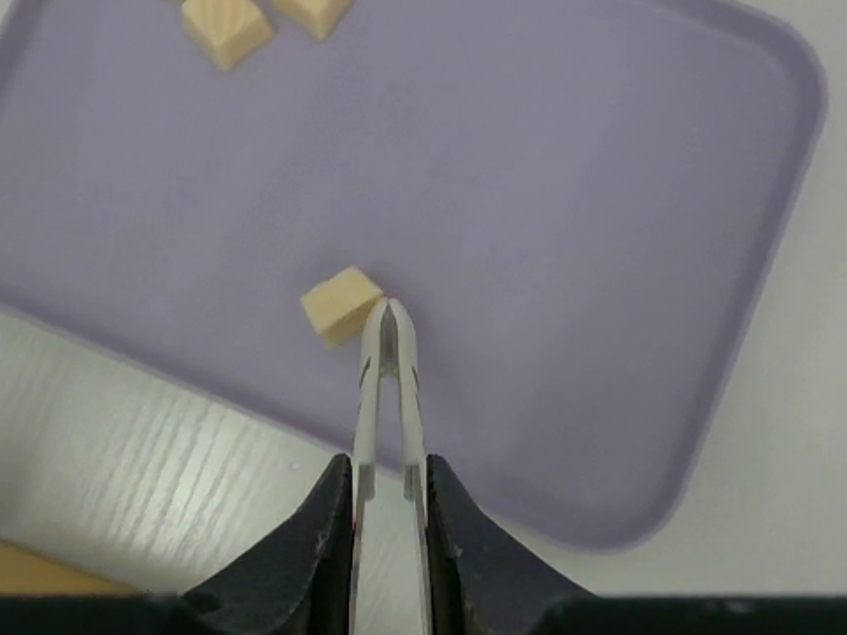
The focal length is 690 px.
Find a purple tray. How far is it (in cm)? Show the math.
Pixel: (555, 144)
Edge pixels: (10, 10), (746, 313)
Apparent size = √((746 - 10)² + (313 - 10)²) = 796 px
Real size ≈ 31.2 cm
Distance = focal length × real size / apparent size = 690 × 31.2 / 796 = 27.0 cm
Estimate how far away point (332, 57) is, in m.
0.272
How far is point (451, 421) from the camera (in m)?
0.259
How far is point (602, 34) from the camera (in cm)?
27.3
